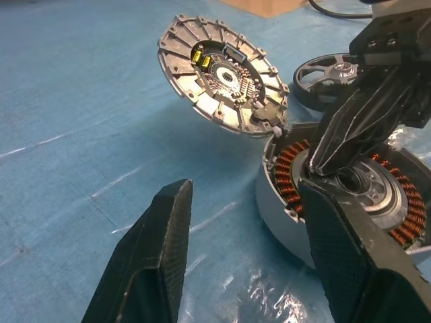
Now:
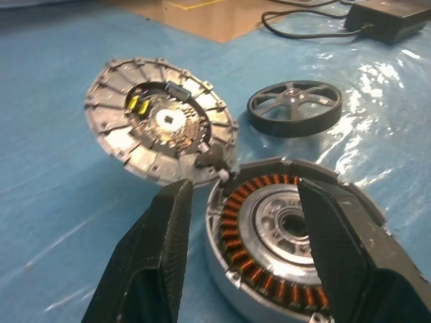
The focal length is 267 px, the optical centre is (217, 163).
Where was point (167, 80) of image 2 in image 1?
[226, 41]
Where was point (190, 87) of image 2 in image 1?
[245, 51]
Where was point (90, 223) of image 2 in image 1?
[147, 167]
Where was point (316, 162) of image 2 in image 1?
hidden
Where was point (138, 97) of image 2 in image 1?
[200, 52]
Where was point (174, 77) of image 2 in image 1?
[231, 40]
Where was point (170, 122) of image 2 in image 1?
[228, 78]
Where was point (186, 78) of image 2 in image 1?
[242, 42]
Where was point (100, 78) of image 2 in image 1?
[170, 29]
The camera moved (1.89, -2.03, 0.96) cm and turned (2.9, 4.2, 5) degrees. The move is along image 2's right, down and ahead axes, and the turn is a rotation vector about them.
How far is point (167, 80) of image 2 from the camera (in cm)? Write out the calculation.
Same point in image 1: (226, 41)
Lens distortion: small
With the camera's turn undone = (226, 41) rotated by (-2.9, -4.2, -5) degrees = (197, 57)
Parallax in x = 197 - 167 = 30 px
Pixels from centre = 197 - 217 = -20 px
Depth = (focal length * move right - pixels from centre * move ahead) / parallax = (267 * 1.89 - (-20) * 0.96) / 30 = (504.63 - (-19.2)) / 30 = 523.83 / 30 = 17.5 cm
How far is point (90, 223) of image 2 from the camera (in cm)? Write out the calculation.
Same point in image 1: (147, 167)
Lens distortion: small
With the camera's turn undone = (147, 167) rotated by (-2.9, -4.2, -5) degrees = (127, 188)
Parallax in x = 127 - 90 = 37 px
Pixels from centre = 127 - 217 = -90 px
Depth = (focal length * move right - pixels from centre * move ahead) / parallax = (267 * 1.89 - (-90) * 0.96) / 37 = (504.63 - (-86.4)) / 37 = 591.03 / 37 = 16.0 cm
